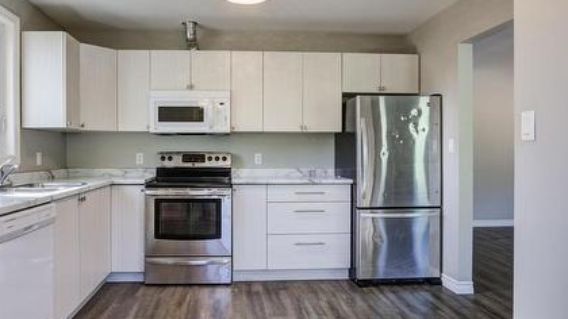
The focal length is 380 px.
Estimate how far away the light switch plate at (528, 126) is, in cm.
155.8
